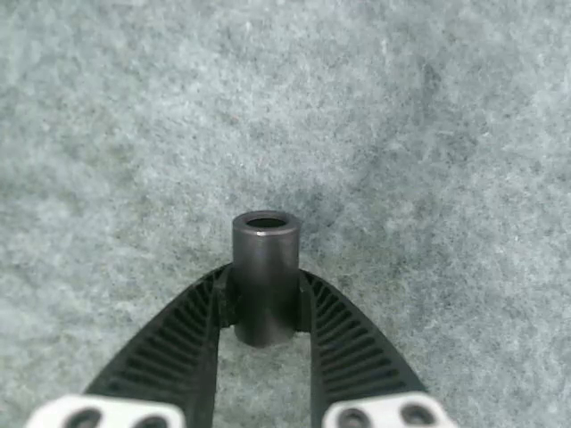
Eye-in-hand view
Query: Could you estimate how far the upright sleeve at pixel (265, 255) is from the camera in inches?
Result: approximately 4 inches
